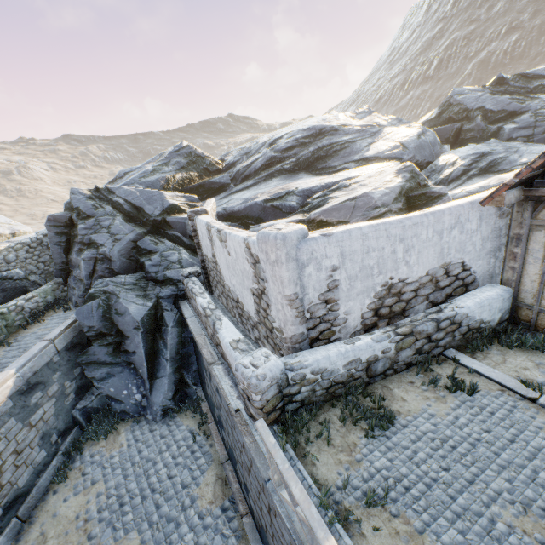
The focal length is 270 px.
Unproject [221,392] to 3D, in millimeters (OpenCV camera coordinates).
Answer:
(-1088, 2587, 5852)

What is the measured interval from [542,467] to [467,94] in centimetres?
2428

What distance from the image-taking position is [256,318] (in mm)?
6445

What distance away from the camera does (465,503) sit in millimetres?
3396

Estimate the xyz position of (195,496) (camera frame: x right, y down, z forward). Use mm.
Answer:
(-1997, 5793, 7062)

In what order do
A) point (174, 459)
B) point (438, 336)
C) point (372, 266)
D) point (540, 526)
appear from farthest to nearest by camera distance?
1. point (174, 459)
2. point (438, 336)
3. point (372, 266)
4. point (540, 526)

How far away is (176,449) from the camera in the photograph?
838 centimetres

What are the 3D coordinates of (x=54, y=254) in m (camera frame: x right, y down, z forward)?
(-10.24, -0.86, 12.77)

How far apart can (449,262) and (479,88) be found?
2167cm

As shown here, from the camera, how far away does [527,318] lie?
5.79 meters

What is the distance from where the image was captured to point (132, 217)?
39.8ft

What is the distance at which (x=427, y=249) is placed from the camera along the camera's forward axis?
17.8ft

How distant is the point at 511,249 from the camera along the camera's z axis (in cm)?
566

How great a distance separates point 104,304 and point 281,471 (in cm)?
946

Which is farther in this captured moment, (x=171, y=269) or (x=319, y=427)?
(x=171, y=269)

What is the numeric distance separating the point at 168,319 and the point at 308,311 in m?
6.89

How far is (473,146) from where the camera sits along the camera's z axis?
50.5 ft

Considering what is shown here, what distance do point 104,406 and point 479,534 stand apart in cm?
1146

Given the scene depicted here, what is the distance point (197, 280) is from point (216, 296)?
3.43 ft

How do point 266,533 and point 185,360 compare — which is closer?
point 266,533

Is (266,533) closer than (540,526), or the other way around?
(540,526)

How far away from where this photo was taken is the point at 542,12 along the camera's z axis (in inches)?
2418

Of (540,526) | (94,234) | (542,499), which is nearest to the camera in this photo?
(540,526)
